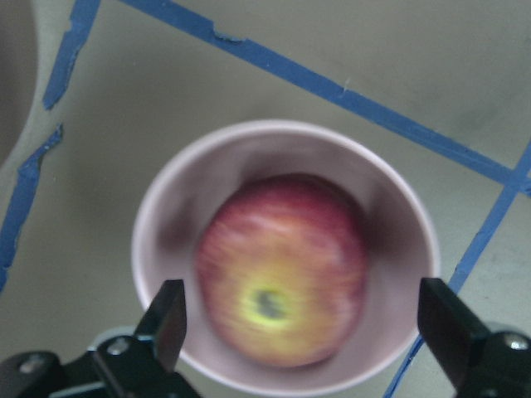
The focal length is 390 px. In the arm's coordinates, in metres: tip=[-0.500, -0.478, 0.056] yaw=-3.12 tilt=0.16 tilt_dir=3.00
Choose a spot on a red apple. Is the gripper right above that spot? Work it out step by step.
Red apple: pixel (280, 256)
Going straight down, the gripper lands at: (297, 285)
Gap right in the picture ≈ -0.007 m
Gap up in the picture ≈ 0.013 m
Picture right, in the arm's axes = (cos(yaw), sin(yaw)) = (cos(-3.12), sin(-3.12)) = (-1.000, -0.022)
Picture up, in the arm's axes = (-sin(yaw), cos(yaw)) = (0.022, -1.000)
Move = gap right × picture right + gap up × picture up = -0.007 × (-1.000, -0.022) + 0.013 × (0.022, -1.000) = (0.007, -0.013) m
Target = tip + move = (-0.500, -0.478) + (0.007, -0.013) = (-0.493, -0.491) m
Distance to move = √(0.007² + (-0.013)²) = 0.015 m
Lined up (within 0.02 m)? 0.015 < 0.02, so yes
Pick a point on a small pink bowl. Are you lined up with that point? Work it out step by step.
Small pink bowl: pixel (238, 153)
Going straight down, the gripper lands at: (297, 285)
Gap right in the picture ≈ -0.021 m
Gap up in the picture ≈ 0.051 m
Picture right, in the arm's axes = (cos(yaw), sin(yaw)) = (cos(-3.12), sin(-3.12)) = (-1.000, -0.022)
Picture up, in the arm's axes = (-sin(yaw), cos(yaw)) = (0.022, -1.000)
Move = gap right × picture right + gap up × picture up = -0.021 × (-1.000, -0.022) + 0.051 × (0.022, -1.000) = (0.022, -0.051) m
Target = tip + move = (-0.500, -0.478) + (0.022, -0.051) = (-0.478, -0.529) m
Distance to move = √(0.022² + (-0.051)²) = 0.056 m
Lined up (within 0.02 m)? 0.056 ≥ 0.02, so no
